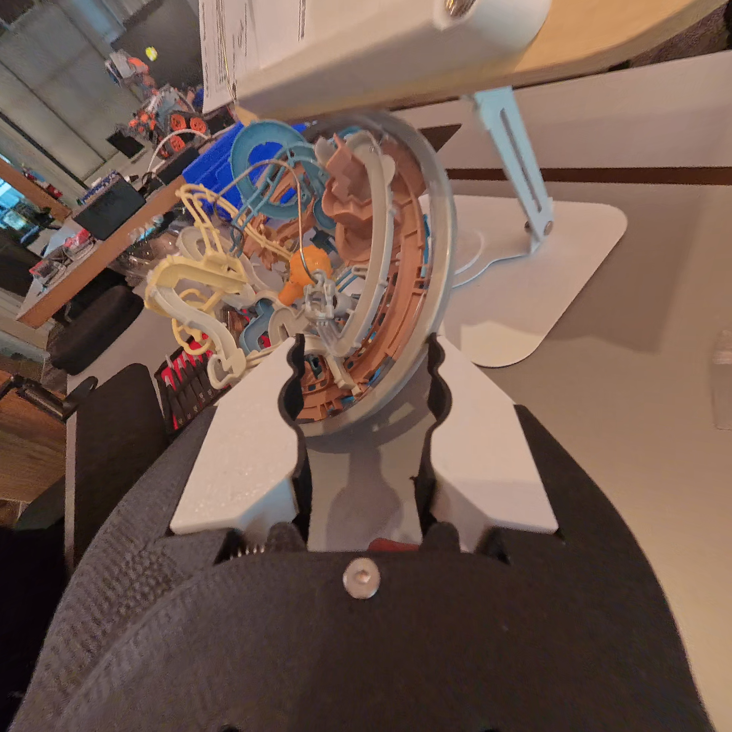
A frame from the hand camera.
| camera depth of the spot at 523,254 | 25.1 cm |
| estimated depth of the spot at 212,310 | 18.9 cm |
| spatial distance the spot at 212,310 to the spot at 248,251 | 5.9 cm |
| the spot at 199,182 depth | 61.3 cm |
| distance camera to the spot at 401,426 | 22.3 cm |
